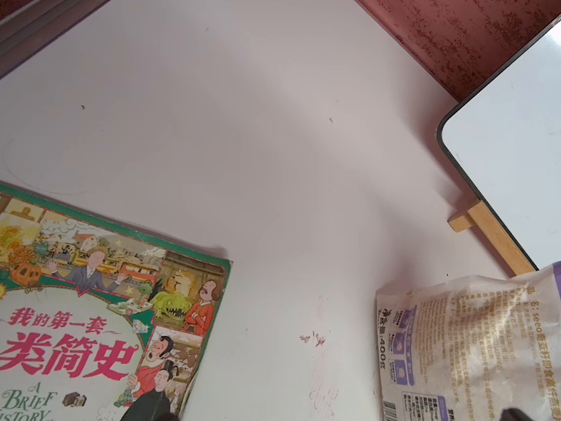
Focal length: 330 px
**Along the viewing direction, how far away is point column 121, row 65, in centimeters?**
Approximately 33.0cm.

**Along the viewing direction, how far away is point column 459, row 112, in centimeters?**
Approximately 35.1cm.

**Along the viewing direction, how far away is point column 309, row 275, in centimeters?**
Approximately 31.8cm.

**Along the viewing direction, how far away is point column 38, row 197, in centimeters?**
Approximately 26.9cm.

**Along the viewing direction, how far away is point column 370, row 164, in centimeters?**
Approximately 39.3cm.

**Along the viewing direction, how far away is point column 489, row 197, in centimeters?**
Approximately 36.3cm.

